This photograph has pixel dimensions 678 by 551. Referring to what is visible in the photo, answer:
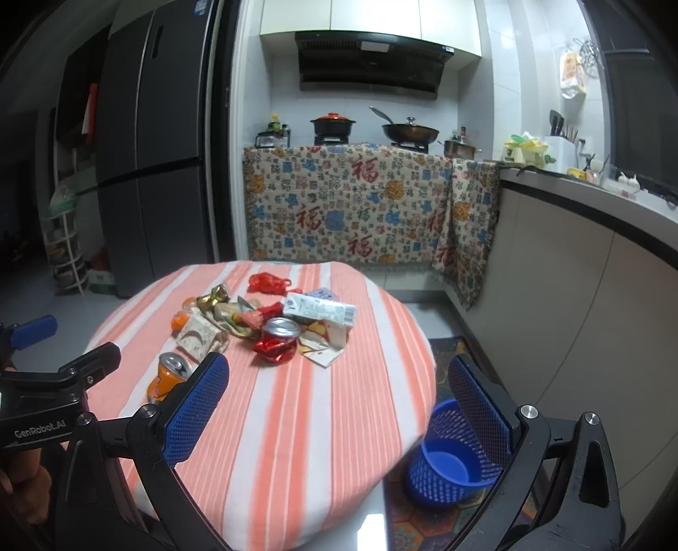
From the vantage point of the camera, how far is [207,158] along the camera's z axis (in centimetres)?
99.8

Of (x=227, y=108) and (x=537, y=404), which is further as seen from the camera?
(x=227, y=108)

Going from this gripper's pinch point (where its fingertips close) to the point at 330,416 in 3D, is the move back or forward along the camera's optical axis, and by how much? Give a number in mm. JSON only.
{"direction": "forward", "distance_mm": 172}

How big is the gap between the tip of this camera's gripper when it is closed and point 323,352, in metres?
0.291

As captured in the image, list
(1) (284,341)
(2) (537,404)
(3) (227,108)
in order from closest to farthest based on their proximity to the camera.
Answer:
(1) (284,341), (2) (537,404), (3) (227,108)

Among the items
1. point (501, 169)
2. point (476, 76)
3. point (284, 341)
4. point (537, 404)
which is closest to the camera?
point (284, 341)

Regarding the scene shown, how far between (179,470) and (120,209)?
1.544m

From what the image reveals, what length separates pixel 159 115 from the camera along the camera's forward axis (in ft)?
2.920

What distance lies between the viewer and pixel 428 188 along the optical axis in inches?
43.15

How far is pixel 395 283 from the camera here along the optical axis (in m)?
1.354

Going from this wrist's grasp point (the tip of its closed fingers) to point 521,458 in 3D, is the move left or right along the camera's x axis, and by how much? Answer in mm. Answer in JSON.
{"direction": "right", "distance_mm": 50}

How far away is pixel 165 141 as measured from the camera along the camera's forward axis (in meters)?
0.958

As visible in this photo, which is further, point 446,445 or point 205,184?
point 205,184

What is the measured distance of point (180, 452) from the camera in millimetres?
61

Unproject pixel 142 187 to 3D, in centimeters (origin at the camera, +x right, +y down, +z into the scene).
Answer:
(-104.2, -50.1, 105.3)

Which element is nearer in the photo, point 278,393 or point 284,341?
point 278,393

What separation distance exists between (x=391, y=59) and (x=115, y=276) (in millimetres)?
2261

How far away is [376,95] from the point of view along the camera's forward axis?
139.5 cm

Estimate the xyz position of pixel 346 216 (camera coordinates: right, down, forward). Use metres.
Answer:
(0.049, -0.291, 1.165)

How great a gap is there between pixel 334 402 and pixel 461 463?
562 millimetres

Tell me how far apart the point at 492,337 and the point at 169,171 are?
1629 mm

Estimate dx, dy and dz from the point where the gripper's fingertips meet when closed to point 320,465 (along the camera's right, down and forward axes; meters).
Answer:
(-0.017, 0.169, 0.108)

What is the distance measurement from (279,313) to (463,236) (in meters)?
0.903

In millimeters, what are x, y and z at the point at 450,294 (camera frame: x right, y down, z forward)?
(595, 71, 1263)

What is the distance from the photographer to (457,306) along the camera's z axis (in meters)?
1.178

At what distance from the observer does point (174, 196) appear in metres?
1.083

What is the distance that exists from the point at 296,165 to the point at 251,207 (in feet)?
0.977
